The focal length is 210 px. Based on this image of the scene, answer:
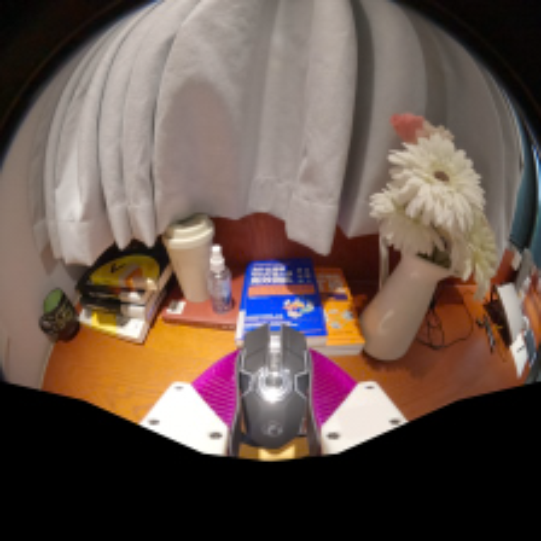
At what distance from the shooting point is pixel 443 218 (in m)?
0.137

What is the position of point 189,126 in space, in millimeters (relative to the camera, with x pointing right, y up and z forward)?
(-111, 194, 222)

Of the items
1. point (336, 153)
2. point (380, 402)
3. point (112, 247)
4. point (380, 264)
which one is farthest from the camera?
point (112, 247)

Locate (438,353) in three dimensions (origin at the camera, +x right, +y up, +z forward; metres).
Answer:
(0.400, -0.201, 0.349)

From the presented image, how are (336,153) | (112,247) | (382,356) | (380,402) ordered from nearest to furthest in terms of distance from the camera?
1. (380,402)
2. (336,153)
3. (382,356)
4. (112,247)

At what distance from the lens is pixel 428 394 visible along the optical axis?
0.273 m

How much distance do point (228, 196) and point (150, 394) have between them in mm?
381

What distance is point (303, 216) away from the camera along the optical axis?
0.945 ft

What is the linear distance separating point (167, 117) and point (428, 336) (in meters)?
0.665

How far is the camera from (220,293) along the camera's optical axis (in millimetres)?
375

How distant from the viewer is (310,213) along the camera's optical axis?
0.276m

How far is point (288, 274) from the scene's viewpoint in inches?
18.48

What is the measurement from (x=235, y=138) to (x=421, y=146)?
0.261 m

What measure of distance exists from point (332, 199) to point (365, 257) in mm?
318

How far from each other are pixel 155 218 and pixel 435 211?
1.162 ft

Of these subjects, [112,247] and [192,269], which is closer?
[192,269]

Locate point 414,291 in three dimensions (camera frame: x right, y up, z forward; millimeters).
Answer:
(228, -34, 279)

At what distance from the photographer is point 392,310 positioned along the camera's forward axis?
0.318 metres

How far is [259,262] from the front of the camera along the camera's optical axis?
50.7 centimetres

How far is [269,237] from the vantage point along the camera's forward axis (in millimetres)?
482

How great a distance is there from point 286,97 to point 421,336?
23.07 inches

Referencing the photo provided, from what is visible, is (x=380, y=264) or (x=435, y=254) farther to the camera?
(x=380, y=264)

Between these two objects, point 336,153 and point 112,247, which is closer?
point 336,153
